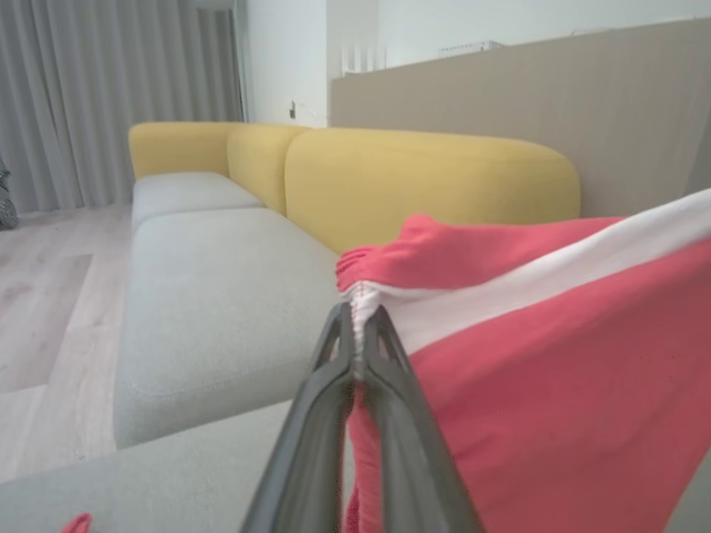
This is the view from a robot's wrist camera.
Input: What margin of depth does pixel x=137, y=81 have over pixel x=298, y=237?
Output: about 1.86m
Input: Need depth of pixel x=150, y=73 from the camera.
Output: about 3.06m
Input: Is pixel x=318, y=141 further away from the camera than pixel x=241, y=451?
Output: yep
